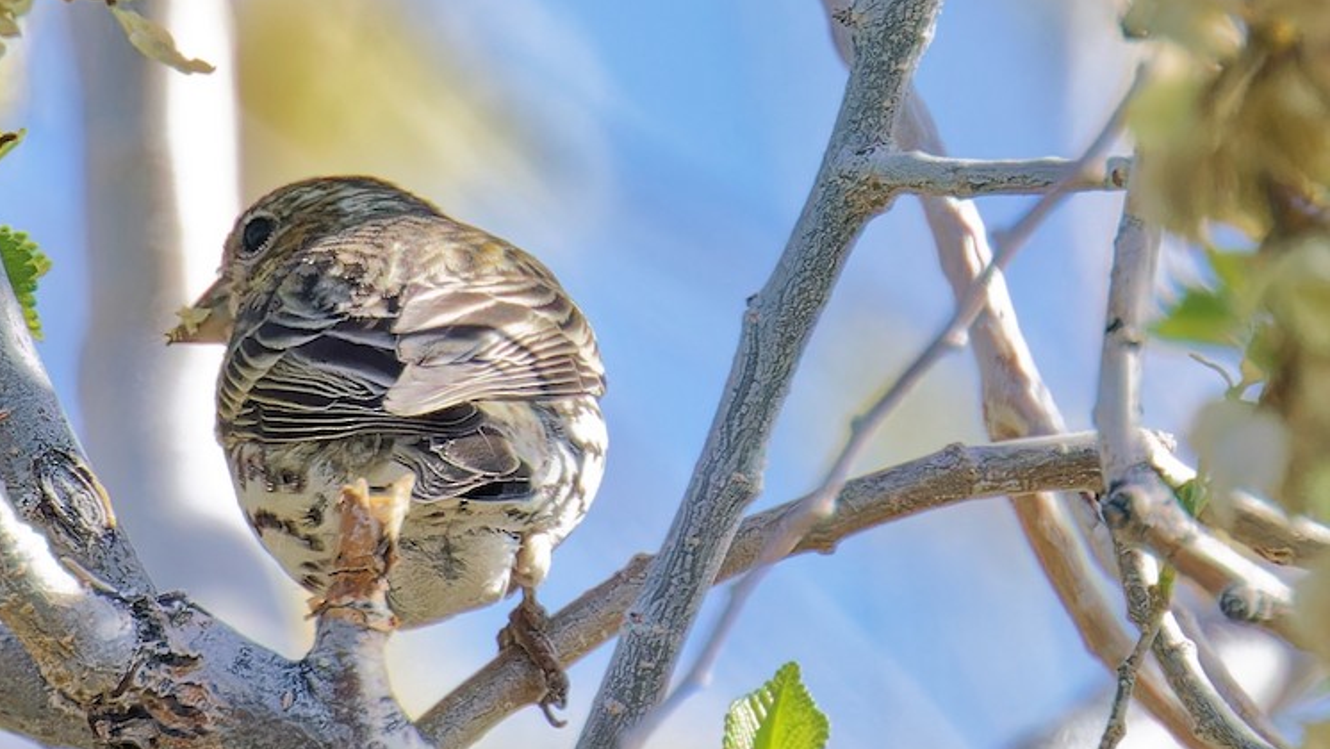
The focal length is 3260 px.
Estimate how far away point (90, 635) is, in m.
0.337
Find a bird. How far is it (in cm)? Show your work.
Pixel: (403, 396)
Endpoints: (259, 198), (562, 699)
Span in the image = sqrt((562 - 259)^2 + (699 - 198)^2) = 585 px
Actual span ≈ 10.0 cm
Depth = focal length * actual span / span in the image = 3260 * 10.0 / 585 = 55.7 cm
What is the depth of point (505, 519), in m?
0.536
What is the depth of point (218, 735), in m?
0.337
